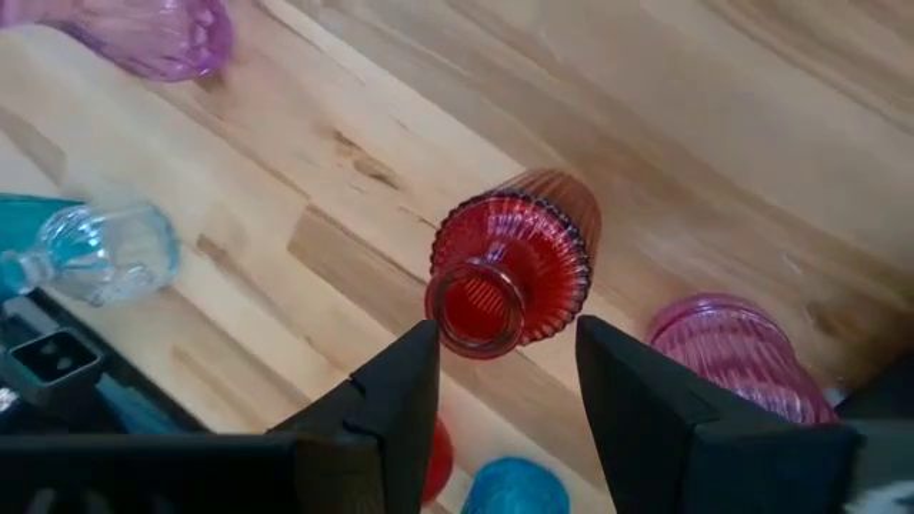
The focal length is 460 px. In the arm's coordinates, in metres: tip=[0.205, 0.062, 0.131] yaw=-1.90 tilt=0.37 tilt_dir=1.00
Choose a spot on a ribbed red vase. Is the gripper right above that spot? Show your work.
Ribbed red vase: pixel (519, 236)
Spot straight below the gripper: (519, 324)
Gap right in the image ≈ -0.005 m
Gap up in the image ≈ 0.018 m
Image right, in the arm's axes = (cos(yaw), sin(yaw)) = (cos(-1.90), sin(-1.90)) = (-0.323, -0.946)
Image up, in the arm's axes = (-sin(yaw), cos(yaw)) = (0.946, -0.323)
Move = gap right · image right + gap up · image up = -0.005 · (-0.323, -0.946) + 0.018 · (0.946, -0.323) = (0.019, -0.001) m
Target = tip + move = (0.205, 0.062) + (0.019, -0.001) = (0.224, 0.061) m
Length of the move = √(0.019² + (-0.001)²) = 0.019 m
Lined up (within 0.02 m)? 0.019 < 0.02, so yes
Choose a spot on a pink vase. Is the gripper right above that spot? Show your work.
Pink vase: pixel (711, 330)
Spot straight below the gripper: (519, 324)
Gap right in the image ≈ 0.060 m
Gap up in the image ≈ -0.037 m
Image right, in the arm's axes = (cos(yaw), sin(yaw)) = (cos(-1.90), sin(-1.90)) = (-0.323, -0.946)
Image up, in the arm's axes = (-sin(yaw), cos(yaw)) = (0.946, -0.323)
Move = gap right · image right + gap up · image up = 0.060 · (-0.323, -0.946) + (-0.037) · (0.946, -0.323) = (-0.054, -0.045) m
Target = tip + move = (0.205, 0.062) + (-0.054, -0.045) = (0.151, 0.017) m
Length of the move = √((-0.054)² + (-0.045)²) = 0.070 m
Lined up (within 0.02 m)? 0.070 ≥ 0.02, so no
